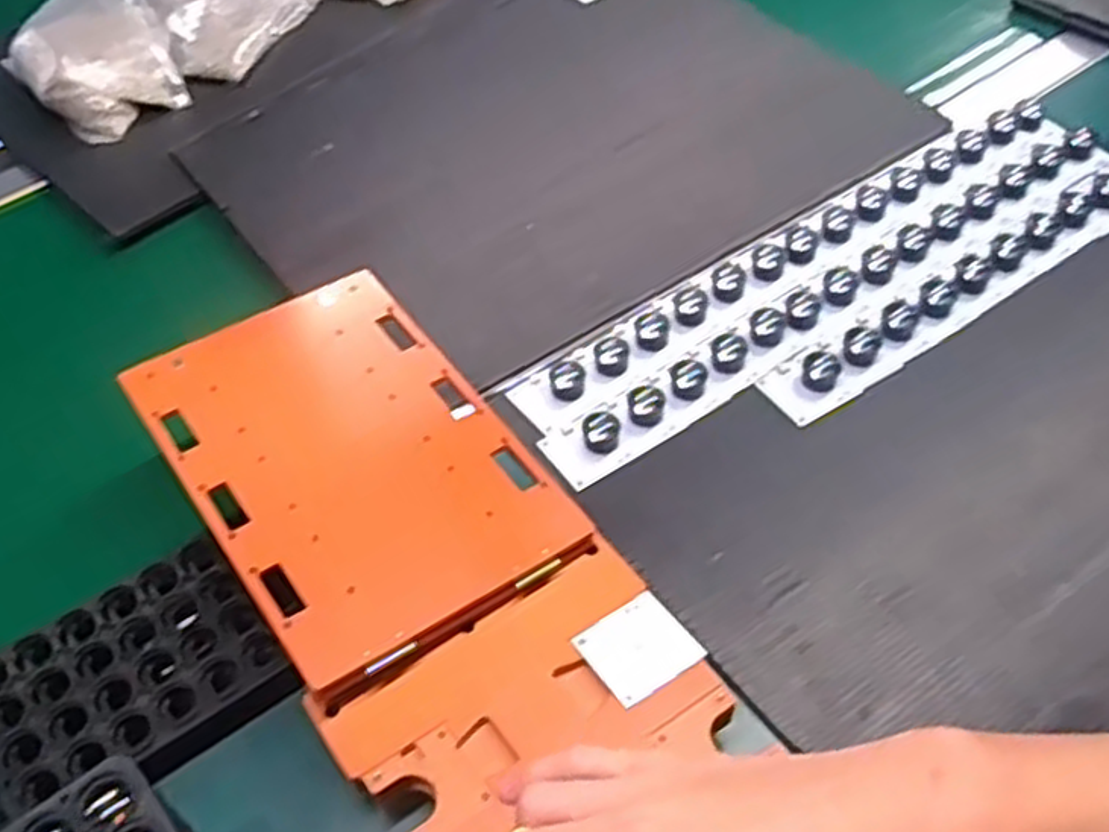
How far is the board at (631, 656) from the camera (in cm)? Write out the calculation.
Endpoints: (597, 678), (679, 621)
Physical size ≈ 4.8 cm
Apparent size = √((679 - 597)² + (678 - 621)²) = 100 px
Focal length ≈ 1010 px
Distance = focal length · physical size / apparent size = 1010 · 4.8 / 100 = 48.5 cm
